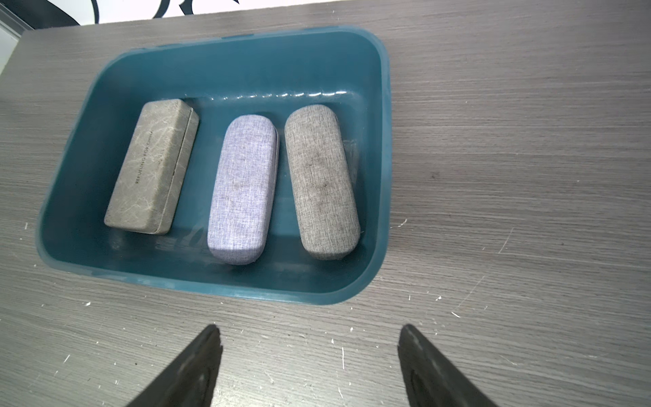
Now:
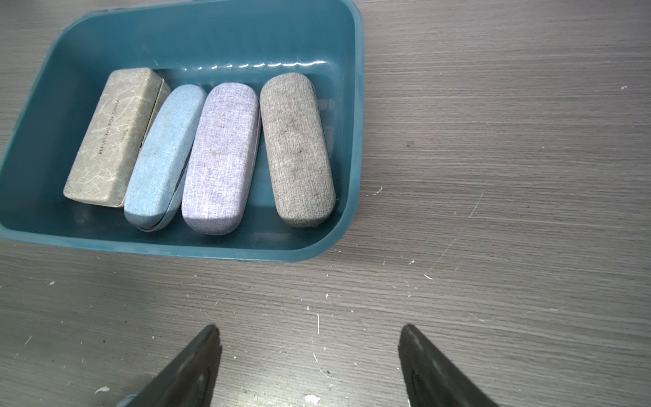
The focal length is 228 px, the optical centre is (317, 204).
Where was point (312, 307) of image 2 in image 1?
[337, 340]
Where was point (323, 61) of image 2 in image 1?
[346, 91]
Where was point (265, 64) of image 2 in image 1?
[289, 94]
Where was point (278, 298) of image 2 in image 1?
[302, 329]
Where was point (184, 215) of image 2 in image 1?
[210, 246]
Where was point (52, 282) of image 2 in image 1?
[88, 303]
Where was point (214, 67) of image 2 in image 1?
[239, 97]
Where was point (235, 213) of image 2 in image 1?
[259, 243]
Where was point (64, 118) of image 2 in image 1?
[103, 150]
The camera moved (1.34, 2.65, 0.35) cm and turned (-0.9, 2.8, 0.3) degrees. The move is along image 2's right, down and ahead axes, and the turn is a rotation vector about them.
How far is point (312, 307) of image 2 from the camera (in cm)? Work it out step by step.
In image 1: (337, 340)
Lens distortion: small, but non-square pixels can throw off triangulation
Estimated depth ≈ 21.8 cm
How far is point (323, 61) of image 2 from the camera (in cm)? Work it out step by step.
In image 1: (346, 91)
Lens distortion: small, but non-square pixels can throw off triangulation
Estimated depth ≈ 26.6 cm
